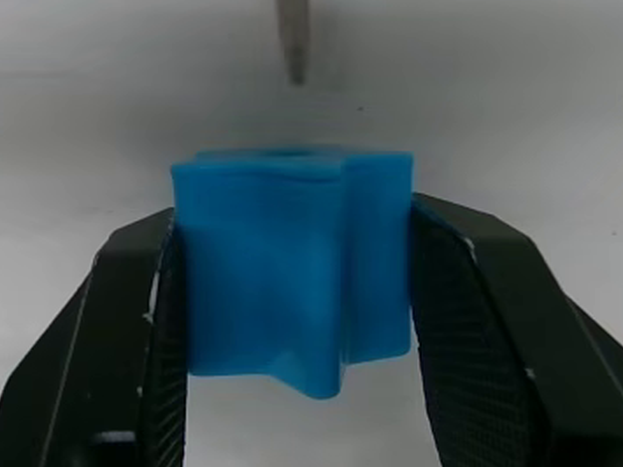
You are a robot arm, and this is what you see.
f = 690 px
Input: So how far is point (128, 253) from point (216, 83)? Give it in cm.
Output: 4 centimeters
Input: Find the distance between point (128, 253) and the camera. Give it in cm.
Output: 8 centimeters
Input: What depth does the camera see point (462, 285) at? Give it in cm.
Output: 8 centimeters
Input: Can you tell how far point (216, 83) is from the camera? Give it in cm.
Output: 11 centimeters
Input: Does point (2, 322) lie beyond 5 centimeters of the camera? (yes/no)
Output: yes
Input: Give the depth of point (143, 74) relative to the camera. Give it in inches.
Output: 4 inches
